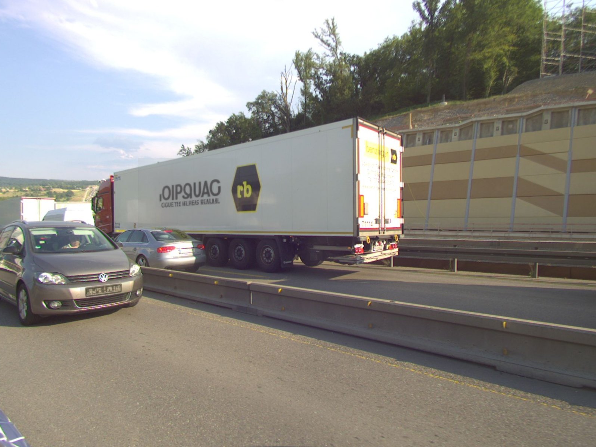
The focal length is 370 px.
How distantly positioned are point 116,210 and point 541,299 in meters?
16.8

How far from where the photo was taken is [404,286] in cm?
871

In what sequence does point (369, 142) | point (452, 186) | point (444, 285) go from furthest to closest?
point (452, 186)
point (369, 142)
point (444, 285)

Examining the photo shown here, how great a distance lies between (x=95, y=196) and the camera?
1917 centimetres

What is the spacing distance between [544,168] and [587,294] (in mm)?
43333

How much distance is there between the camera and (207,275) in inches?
421

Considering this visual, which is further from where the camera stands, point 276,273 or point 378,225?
point 276,273

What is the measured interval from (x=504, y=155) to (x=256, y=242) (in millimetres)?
44235

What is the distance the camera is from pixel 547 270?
34.1 ft

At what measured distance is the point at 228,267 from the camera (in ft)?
42.4

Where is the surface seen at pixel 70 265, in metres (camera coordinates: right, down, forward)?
(-3.90, 0.71, 6.22)

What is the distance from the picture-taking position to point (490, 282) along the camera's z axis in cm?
906

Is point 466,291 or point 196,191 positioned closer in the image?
point 466,291

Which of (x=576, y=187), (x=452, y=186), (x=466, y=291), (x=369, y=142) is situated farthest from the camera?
(x=452, y=186)

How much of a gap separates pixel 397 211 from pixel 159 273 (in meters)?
6.61

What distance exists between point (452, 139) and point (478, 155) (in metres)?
4.13

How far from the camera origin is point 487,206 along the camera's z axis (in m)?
46.9

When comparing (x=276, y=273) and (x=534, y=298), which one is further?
(x=276, y=273)

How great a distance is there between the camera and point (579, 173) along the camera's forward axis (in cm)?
4193

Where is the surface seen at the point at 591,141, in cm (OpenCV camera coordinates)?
(3167, -862, 4170)

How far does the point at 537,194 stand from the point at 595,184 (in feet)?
16.9

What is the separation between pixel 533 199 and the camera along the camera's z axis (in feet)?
145

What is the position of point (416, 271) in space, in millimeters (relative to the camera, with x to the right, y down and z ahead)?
(3526, 1389, 11293)
